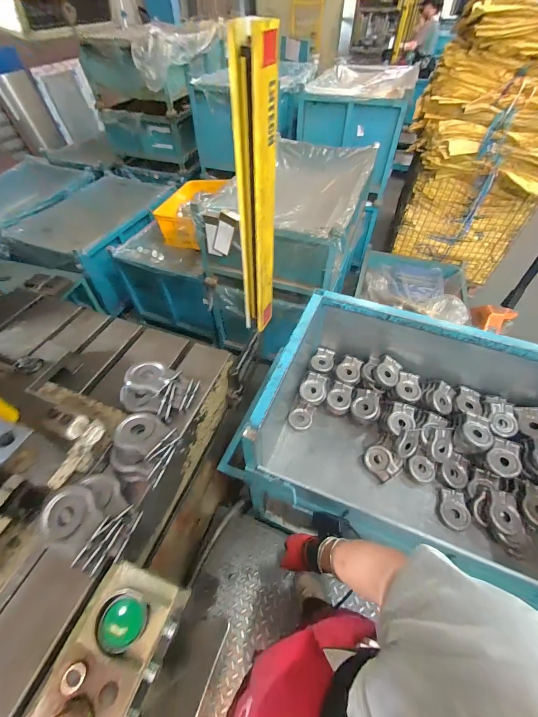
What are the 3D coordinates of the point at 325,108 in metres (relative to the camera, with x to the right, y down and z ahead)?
(0.383, -1.696, 1.996)

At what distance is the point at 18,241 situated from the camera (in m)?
2.035

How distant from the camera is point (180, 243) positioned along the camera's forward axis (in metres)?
2.089

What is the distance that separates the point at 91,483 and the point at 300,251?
4.157 feet

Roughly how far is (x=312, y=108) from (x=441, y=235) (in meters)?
1.321

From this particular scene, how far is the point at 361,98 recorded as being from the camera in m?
1.887

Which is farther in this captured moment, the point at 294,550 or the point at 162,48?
the point at 162,48

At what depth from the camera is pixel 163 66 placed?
2.017m

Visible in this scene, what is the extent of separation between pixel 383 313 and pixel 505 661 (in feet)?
3.211

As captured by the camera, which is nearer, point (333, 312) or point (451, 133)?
point (333, 312)

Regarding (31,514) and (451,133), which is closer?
(31,514)

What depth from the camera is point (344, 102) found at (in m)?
1.947

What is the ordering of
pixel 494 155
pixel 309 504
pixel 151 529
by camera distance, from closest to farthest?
pixel 151 529, pixel 309 504, pixel 494 155

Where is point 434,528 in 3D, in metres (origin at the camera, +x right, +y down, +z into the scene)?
(0.522, 0.534, 0.924)

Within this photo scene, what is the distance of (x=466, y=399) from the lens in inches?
43.18

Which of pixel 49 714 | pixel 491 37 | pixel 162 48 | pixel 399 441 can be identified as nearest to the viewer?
pixel 49 714

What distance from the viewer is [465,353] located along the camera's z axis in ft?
4.044

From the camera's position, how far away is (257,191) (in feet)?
1.730

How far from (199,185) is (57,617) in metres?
2.316

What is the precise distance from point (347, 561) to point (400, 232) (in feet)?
8.425

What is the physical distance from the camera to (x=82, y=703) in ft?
1.403

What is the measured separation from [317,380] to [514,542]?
2.451 feet

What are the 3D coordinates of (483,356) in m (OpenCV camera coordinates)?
(0.871, -0.010, 1.191)
